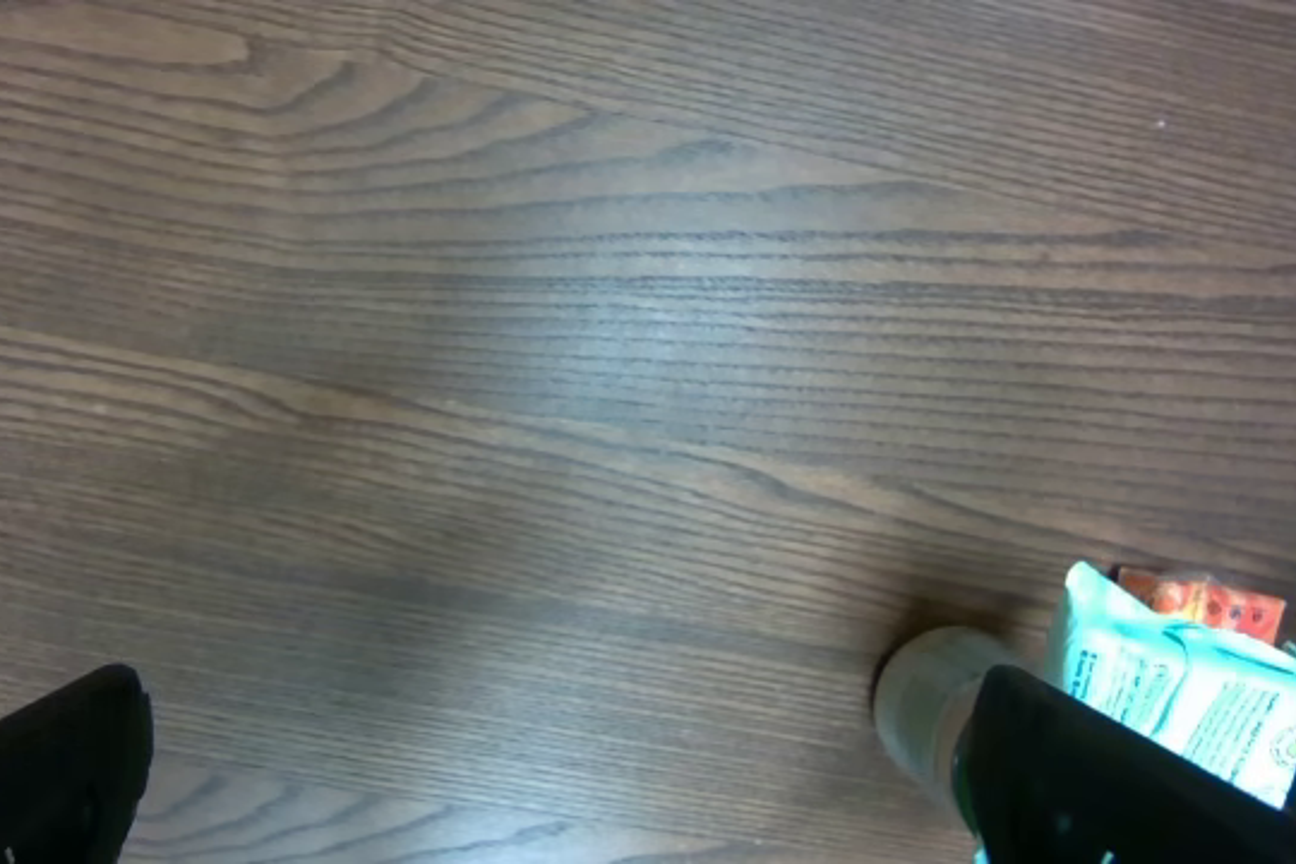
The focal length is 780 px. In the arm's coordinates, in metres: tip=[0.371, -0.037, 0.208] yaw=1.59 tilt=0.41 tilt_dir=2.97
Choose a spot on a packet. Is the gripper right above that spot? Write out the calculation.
Packet: pixel (1186, 682)
Going straight down, the gripper lands at: (498, 488)
Offset right in the image ≈ 0.190 m
Offset up in the image ≈ -0.042 m
Image right, in the arm's axes = (cos(yaw), sin(yaw)) = (cos(1.59), sin(1.59)) = (-0.019, 1.000)
Image up, in the arm's axes = (-sin(yaw), cos(yaw)) = (-1.000, -0.019)
Move = offset right × image right + offset up × image up = 0.190 × (-0.019, 1.000) + (-0.042) × (-1.000, -0.019) = (0.038, 0.191) m
New position = tip + move = (0.371, -0.037) + (0.038, 0.191) = (0.409, 0.154) m
Distance to move = √(0.038² + 0.191²) = 0.195 m
Lined up (within 0.02 m)? 0.195 ≥ 0.02, so no
